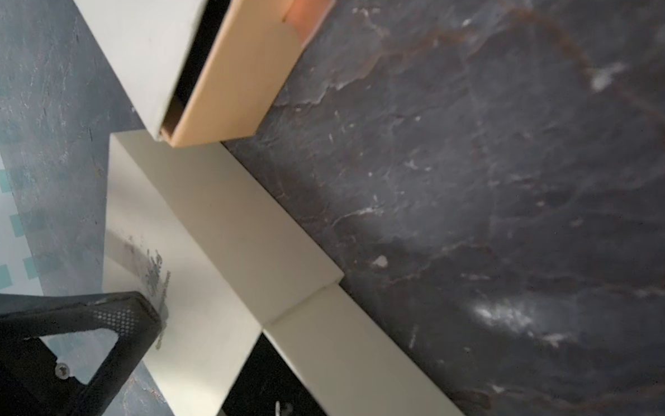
Operator: What's the distance from my viewpoint to point (115, 288)?
Robot: 13.7 cm from the camera.
Operator: What's the distance from my viewpoint to point (459, 101)?
Robot: 8.7 cm from the camera.
Operator: What's the distance from my viewpoint to point (429, 214)?
Robot: 9.6 cm from the camera.
Operator: What's the distance from my viewpoint to point (172, 197)?
Robot: 10.6 cm from the camera.
Operator: What's the distance from my viewpoint to point (663, 282)?
Robot: 7.3 cm from the camera.
Operator: What's the distance from my viewpoint to point (43, 318)?
Robot: 10.6 cm from the camera.
Operator: distance from camera to point (1, 340)?
Robot: Approximately 11.4 cm.
Operator: Estimate, in the real 3D scene, the distance from point (663, 282) to point (459, 101).
Robot: That's roughly 4.6 cm.
